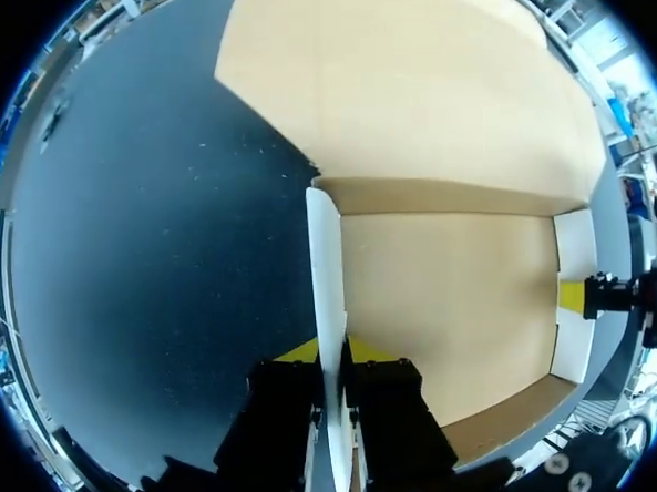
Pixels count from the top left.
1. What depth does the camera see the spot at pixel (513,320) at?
11.7 cm.
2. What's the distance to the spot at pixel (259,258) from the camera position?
10.9 cm.
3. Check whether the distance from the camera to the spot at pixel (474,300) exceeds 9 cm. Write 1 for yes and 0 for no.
1
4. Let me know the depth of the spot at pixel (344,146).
11.8 cm.
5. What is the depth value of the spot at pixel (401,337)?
11.2 cm.
